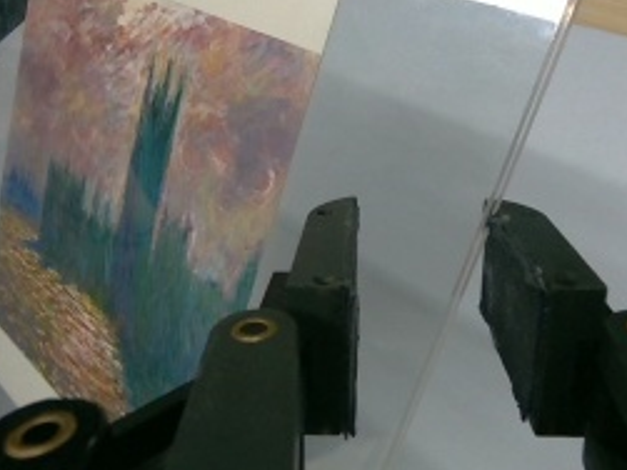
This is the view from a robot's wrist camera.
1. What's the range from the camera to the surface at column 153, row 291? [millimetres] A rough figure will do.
Around 185 mm
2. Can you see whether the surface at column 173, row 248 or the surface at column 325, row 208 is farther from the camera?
The surface at column 173, row 248
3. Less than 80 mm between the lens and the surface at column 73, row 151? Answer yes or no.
No
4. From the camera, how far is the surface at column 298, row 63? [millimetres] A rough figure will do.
Around 139 mm
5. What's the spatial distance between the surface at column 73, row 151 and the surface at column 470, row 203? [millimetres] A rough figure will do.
Around 151 mm
